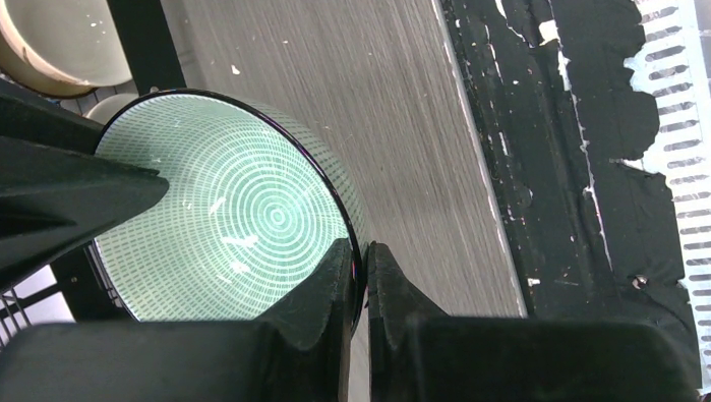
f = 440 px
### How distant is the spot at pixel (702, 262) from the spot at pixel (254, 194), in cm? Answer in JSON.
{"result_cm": 27.6}

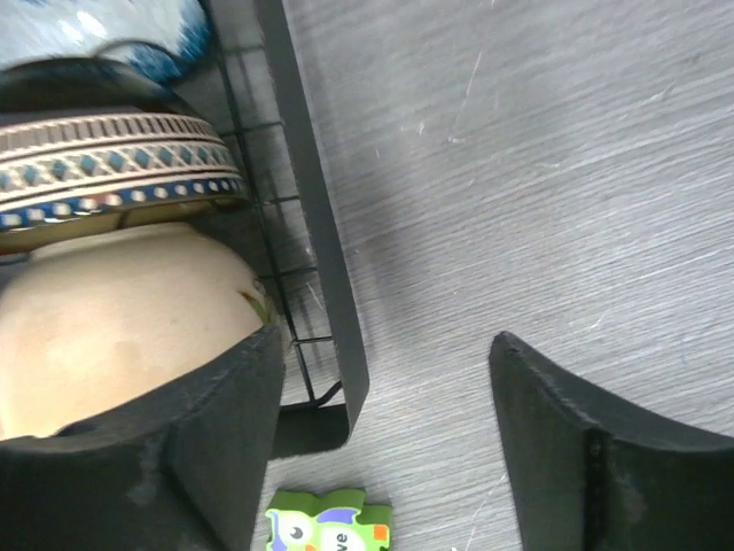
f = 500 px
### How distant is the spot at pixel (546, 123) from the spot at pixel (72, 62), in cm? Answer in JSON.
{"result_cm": 20.4}

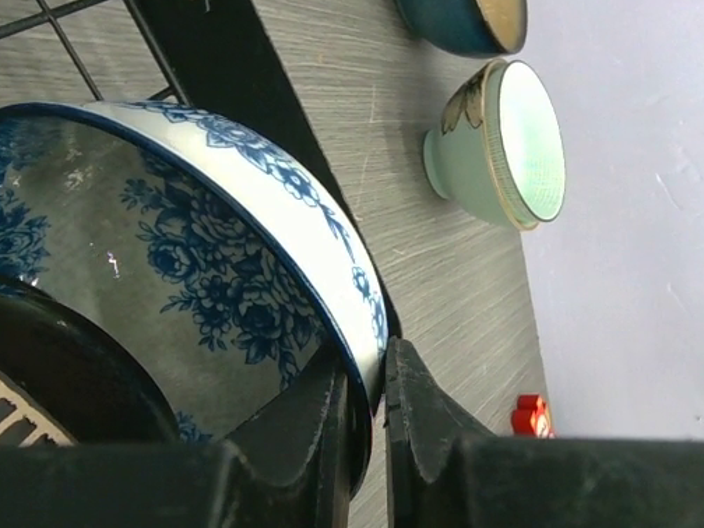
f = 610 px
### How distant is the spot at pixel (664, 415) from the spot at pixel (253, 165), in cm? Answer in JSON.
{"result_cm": 58.9}

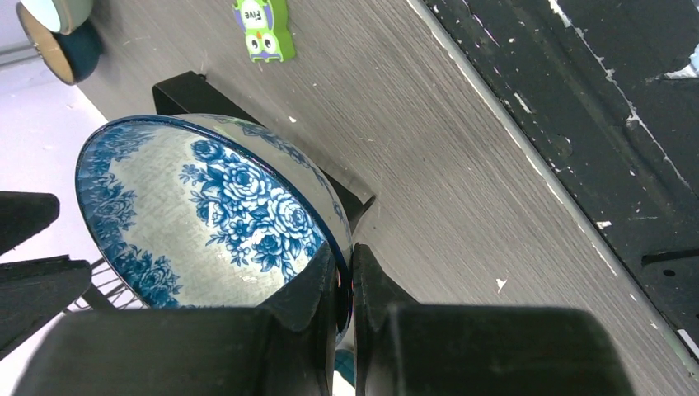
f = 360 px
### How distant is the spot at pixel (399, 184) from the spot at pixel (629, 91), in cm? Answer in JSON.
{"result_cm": 19.8}

